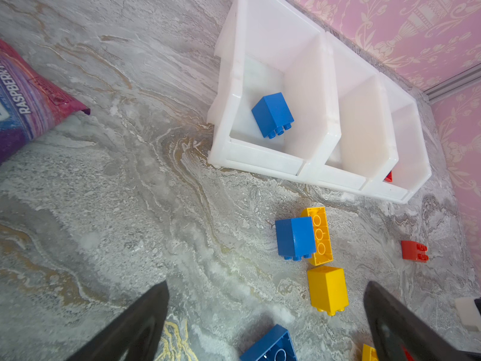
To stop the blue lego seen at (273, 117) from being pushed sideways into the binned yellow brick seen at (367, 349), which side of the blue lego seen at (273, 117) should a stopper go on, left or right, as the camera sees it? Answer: right
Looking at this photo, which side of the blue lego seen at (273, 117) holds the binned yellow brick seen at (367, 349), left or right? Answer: right
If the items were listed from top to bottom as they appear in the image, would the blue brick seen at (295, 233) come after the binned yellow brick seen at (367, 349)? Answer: no
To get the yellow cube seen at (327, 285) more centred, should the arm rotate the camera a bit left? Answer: no
